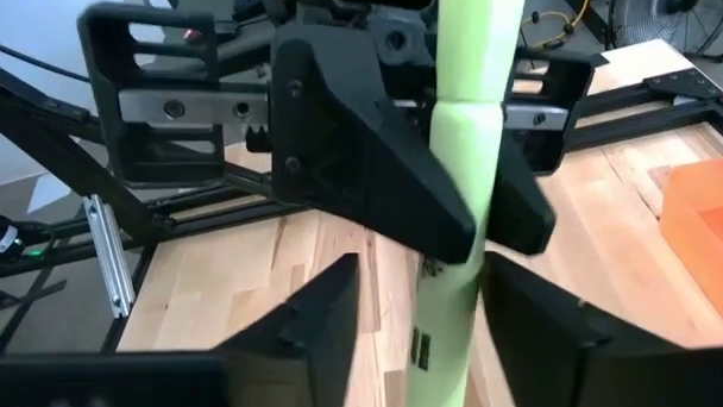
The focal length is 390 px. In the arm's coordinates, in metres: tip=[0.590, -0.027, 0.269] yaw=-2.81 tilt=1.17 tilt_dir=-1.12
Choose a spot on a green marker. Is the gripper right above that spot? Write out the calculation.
Green marker: at (472, 154)
Where the gripper would land: (423, 267)
Gap right in the image ≈ 0.018 m
Gap up in the image ≈ 0.004 m
Image right, in the arm's axes = (cos(yaw), sin(yaw)) = (cos(-2.81), sin(-2.81)) = (-0.946, -0.326)
Image up, in the arm's axes = (-sin(yaw), cos(yaw)) = (0.326, -0.946)
Move = gap right × image right + gap up × image up = 0.018 × (-0.946, -0.326) + 0.004 × (0.326, -0.946) = (-0.016, -0.010) m
Goal = tip + move = (0.590, -0.027) + (-0.016, -0.010) = (0.574, -0.037) m
Length of the move = √((-0.016)² + (-0.010)²) = 0.019 m
Lined up (within 0.02 m)? 0.019 < 0.02, so yes
